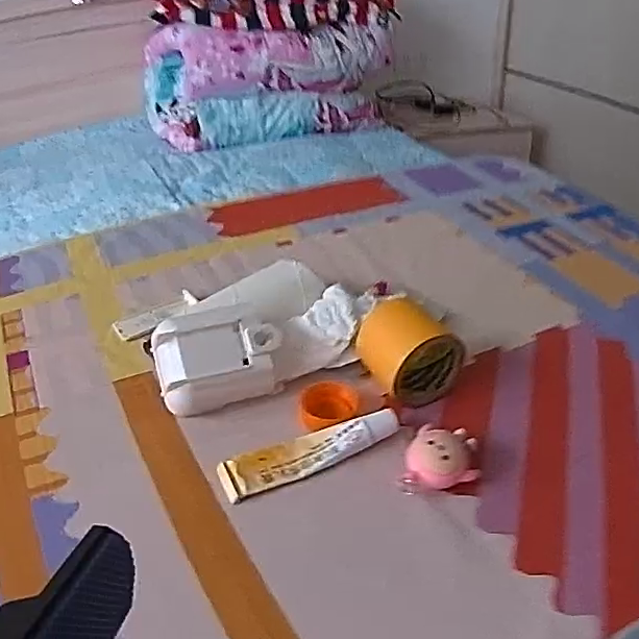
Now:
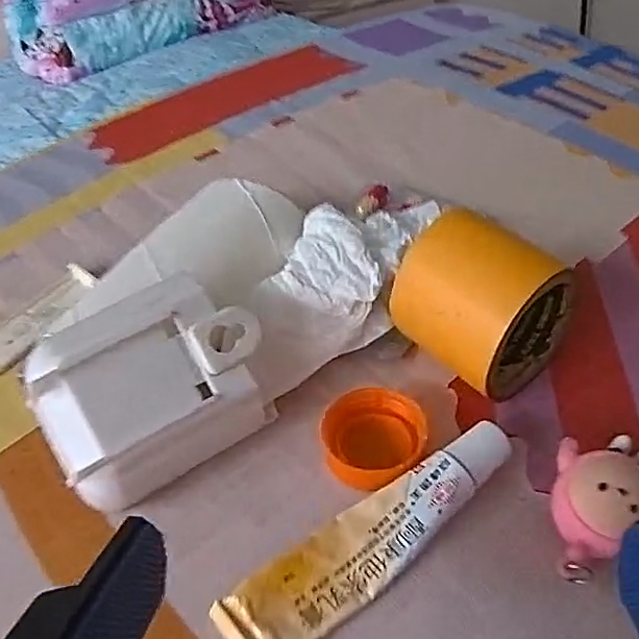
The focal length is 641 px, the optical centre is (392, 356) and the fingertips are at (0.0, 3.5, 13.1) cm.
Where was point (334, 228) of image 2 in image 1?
[337, 297]
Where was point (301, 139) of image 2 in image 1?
[347, 245]
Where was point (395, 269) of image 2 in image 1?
[361, 323]
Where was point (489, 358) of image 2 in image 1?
[393, 375]
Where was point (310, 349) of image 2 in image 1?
[308, 359]
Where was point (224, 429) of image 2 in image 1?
[251, 386]
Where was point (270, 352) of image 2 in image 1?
[285, 354]
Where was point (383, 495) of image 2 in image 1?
[322, 433]
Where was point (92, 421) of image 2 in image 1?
[184, 361]
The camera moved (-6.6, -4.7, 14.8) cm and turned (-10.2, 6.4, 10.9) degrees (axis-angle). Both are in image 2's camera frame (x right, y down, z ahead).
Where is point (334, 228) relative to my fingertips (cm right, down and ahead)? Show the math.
Same point in image 1: (337, 297)
Lens distortion: small
With the camera's turn undone = (337, 297) rotated by (10.2, -6.4, -10.9) degrees = (239, 197)
Shift in x = 239 - 334 = -95 px
Pixels from centre = 239 - 392 = -153 px
Depth = (focal length * move right - pixels from centre * move ahead) / shift = (641 * (-6.6) - (-153) * 14.8) / (-95) = (-4230.6 - (-2264.4)) / (-95) = -1966.2 / (-95) = 20.7 cm
Right of the camera = (x - centre x) * depth / focal length = (334 - 392) * 20.7 / 641 = -1.9 cm
Down from the camera = (y - centre y) * depth / focal length = (228 - 356) * 20.7 / 641 = -4.1 cm
Offset = (right, down, depth) - fingertips = (-1.9, -4.1, 20.7) - (0.0, 3.5, 13.1) = (-1.9, -7.6, 7.6) cm
Between the fingers? no
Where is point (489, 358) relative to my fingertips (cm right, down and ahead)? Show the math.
Same point in image 1: (393, 375)
Lens distortion: small
With the camera's turn undone = (393, 375) rotated by (10.2, -6.4, -10.9) degrees = (314, 267)
Shift in x = 314 - 489 = -175 px
Pixels from centre = 314 - 392 = -78 px
Depth = (focal length * move right - pixels from centre * move ahead) / shift = (641 * (-6.6) - (-78) * 14.8) / (-175) = (-4230.6 - (-1154.4)) / (-175) = -3076.2 / (-175) = 17.6 cm
Right of the camera = (x - centre x) * depth / focal length = (489 - 392) * 17.6 / 641 = 2.7 cm
Down from the camera = (y - centre y) * depth / focal length = (358 - 356) * 17.6 / 641 = 0.1 cm
Offset = (right, down, depth) - fingertips = (2.7, 0.1, 17.6) - (0.0, 3.5, 13.1) = (2.7, -3.4, 4.5) cm
Between the fingers? no
